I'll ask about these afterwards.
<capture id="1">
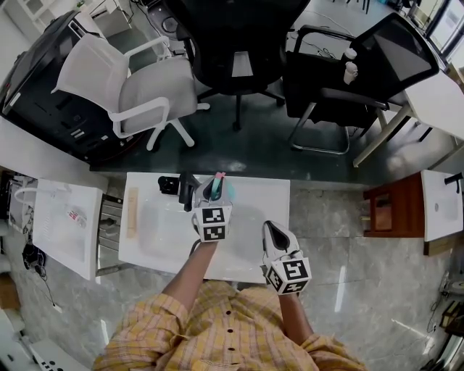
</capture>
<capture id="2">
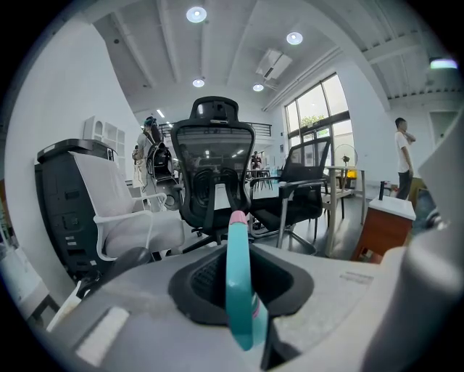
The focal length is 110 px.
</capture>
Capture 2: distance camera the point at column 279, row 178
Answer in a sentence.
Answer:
Relative to the camera, the point at column 279, row 178 sits at a depth of 106.7 cm.
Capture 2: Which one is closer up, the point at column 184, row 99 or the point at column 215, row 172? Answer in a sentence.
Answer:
Of the point at column 215, row 172 and the point at column 184, row 99, the one nearer the lens is the point at column 215, row 172.
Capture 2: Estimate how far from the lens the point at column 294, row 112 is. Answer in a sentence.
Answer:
The point at column 294, row 112 has a depth from the camera of 410.9 cm.
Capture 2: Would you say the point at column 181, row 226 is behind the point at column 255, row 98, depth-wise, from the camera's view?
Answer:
No
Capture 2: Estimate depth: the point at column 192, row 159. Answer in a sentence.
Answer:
The z-distance from the camera to the point at column 192, row 159 is 59.8 cm.
